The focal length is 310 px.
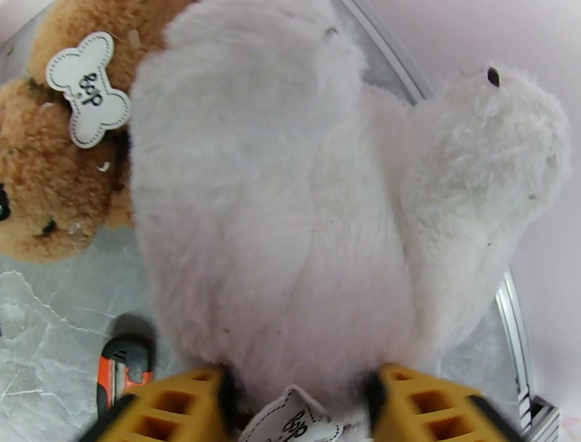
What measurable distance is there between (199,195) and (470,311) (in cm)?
11.3

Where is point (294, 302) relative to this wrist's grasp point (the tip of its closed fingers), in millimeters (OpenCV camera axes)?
(-4, -25, 1)

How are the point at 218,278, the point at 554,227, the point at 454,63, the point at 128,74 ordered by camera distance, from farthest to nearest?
the point at 454,63 > the point at 554,227 > the point at 128,74 > the point at 218,278

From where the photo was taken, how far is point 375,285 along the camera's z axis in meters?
0.098

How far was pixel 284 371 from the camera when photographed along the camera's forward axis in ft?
0.277

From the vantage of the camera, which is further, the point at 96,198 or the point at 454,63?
the point at 454,63

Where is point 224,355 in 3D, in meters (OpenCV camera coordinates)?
(-0.023, 0.041, 0.086)

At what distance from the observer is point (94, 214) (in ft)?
0.448

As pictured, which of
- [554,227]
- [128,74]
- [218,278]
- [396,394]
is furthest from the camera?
[554,227]

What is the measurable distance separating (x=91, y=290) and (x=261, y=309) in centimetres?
15.7

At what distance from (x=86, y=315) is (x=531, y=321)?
380mm

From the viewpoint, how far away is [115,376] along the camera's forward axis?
149 mm

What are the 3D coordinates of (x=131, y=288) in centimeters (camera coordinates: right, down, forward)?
(-11.0, 4.3, 17.3)

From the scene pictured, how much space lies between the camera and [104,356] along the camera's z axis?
0.150 m

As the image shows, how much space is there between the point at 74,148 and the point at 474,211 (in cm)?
17.2

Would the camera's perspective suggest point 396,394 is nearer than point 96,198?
Yes

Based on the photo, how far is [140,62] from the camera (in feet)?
0.390

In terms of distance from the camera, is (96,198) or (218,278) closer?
(218,278)

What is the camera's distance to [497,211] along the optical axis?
0.099 metres

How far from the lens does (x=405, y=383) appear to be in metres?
0.072

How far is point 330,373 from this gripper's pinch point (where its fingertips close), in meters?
0.008

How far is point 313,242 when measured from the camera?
9.8 centimetres

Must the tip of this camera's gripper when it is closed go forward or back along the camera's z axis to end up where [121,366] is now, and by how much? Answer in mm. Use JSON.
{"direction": "forward", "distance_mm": 61}

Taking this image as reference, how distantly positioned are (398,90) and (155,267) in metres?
0.210

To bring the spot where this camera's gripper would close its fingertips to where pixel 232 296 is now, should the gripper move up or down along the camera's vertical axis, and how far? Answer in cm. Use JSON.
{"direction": "up", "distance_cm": 2.7}

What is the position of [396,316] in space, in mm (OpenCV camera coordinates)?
(33, 32, 98)

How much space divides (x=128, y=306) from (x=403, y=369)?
0.561ft
